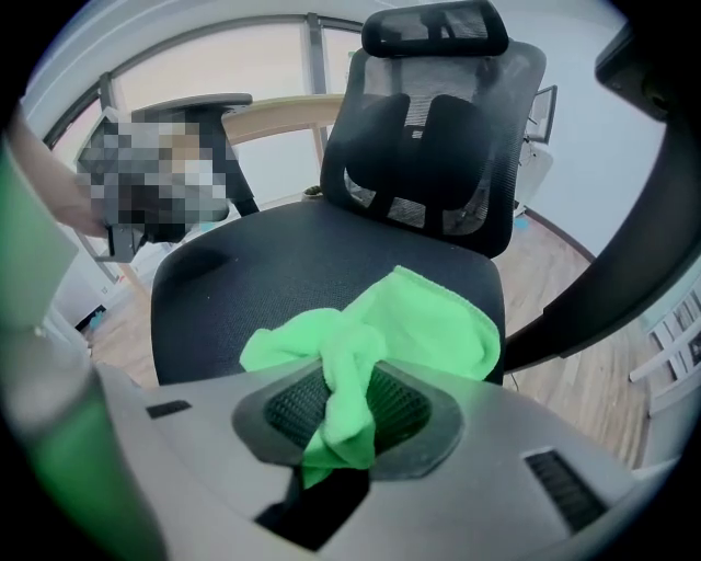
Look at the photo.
Prompt: What's the camera's distance to the surface at (204,285), in cm? Round it.
Response: 18 centimeters.

Prompt: What's the camera's distance to the surface at (272,164), in cm? Round it.
Response: 124 centimeters.

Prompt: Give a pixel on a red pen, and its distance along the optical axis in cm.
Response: Not found.

Prompt: Any seat in view?
Response: Yes.

